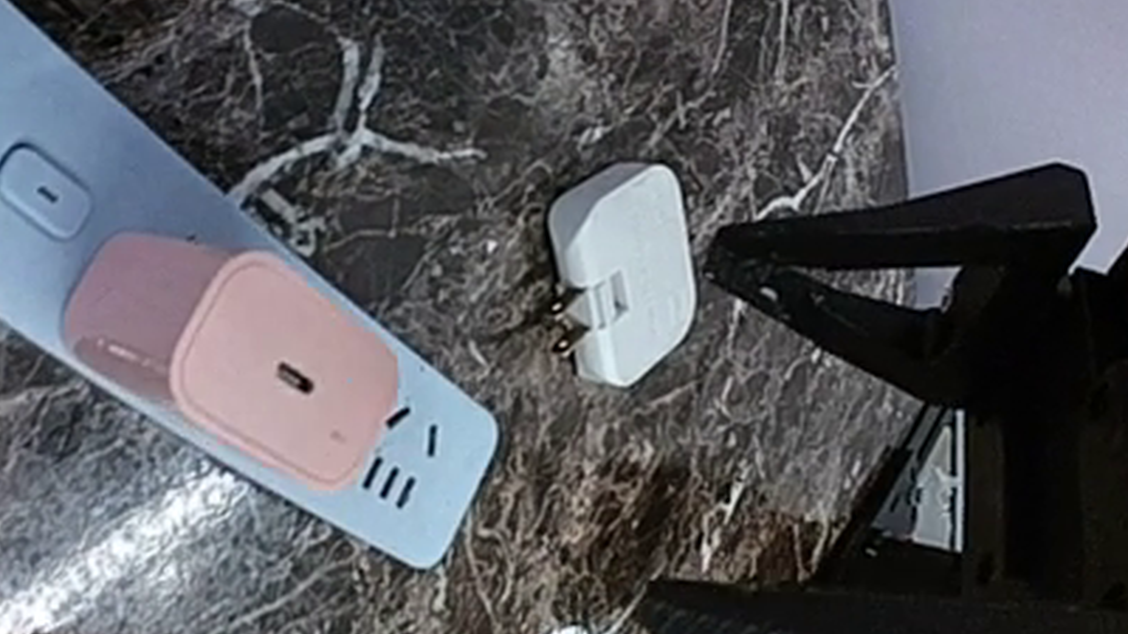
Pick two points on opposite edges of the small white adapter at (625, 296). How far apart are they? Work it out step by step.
Real size ≈ 6.9 cm
Edge pixels: (609, 171), (637, 378)
Size in the image = √((637 - 609)² + (378 - 171)²) = 209 px
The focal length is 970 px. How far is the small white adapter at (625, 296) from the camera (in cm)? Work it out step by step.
Distance from the camera = focal length × real size / size in the image = 970 × 6.9 / 209 = 32.0 cm
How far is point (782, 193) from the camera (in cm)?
42.4
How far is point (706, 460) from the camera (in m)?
0.383
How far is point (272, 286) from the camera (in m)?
0.141
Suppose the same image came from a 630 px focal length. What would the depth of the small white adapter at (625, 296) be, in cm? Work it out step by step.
Distance from the camera = focal length × real size / size in the image = 630 × 6.9 / 209 = 20.8 cm
